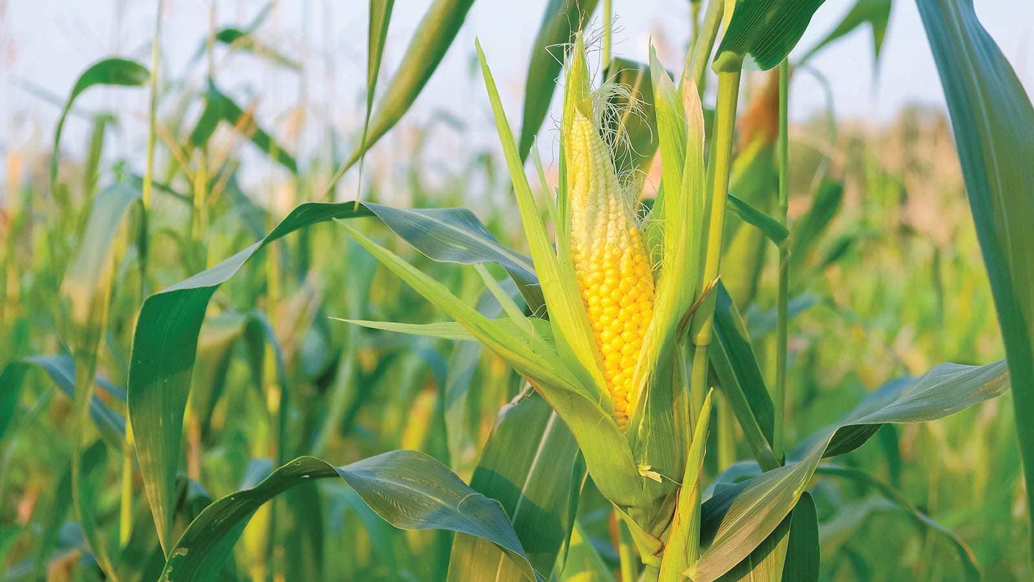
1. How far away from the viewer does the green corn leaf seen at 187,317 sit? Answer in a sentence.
The green corn leaf seen at 187,317 is at a depth of 50.4 cm.
